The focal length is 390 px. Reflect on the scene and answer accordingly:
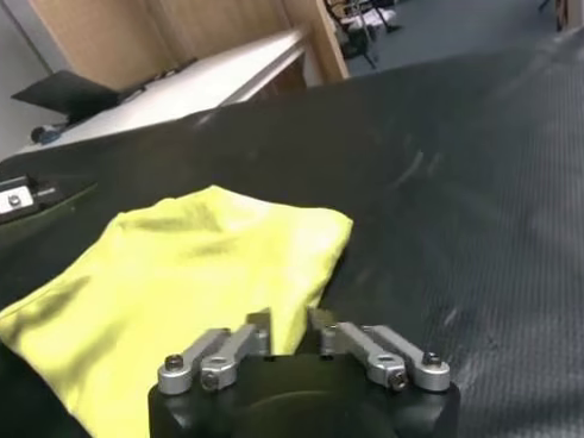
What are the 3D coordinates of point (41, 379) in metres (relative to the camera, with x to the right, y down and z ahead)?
(-0.204, 0.130, 0.303)

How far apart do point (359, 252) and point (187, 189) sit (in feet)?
0.971

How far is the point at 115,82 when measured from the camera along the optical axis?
2.050 m

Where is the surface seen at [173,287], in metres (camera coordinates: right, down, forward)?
(-0.091, 0.052, 0.295)

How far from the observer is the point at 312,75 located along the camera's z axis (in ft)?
4.148

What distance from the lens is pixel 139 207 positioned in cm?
52.4

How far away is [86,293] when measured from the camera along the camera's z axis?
317 millimetres

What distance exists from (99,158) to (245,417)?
86.3cm

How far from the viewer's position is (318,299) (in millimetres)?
252

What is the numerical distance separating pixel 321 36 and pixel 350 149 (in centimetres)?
83.7

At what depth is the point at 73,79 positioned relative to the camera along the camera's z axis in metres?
1.372

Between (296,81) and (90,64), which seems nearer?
(296,81)

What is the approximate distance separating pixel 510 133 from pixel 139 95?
141.1 centimetres

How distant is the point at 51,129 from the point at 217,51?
2.440 feet

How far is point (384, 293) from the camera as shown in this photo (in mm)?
248

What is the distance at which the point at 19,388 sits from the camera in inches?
12.01

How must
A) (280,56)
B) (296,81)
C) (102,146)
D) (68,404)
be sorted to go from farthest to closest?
(296,81)
(280,56)
(102,146)
(68,404)

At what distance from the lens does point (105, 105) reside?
5.040 feet

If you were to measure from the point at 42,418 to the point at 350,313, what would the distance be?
0.234 metres

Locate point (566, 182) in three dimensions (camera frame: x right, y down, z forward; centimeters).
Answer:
(17.8, -2.3, 26.3)

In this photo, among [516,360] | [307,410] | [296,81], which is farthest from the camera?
[296,81]

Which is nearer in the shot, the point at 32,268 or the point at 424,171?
the point at 424,171

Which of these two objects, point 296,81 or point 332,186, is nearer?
point 332,186
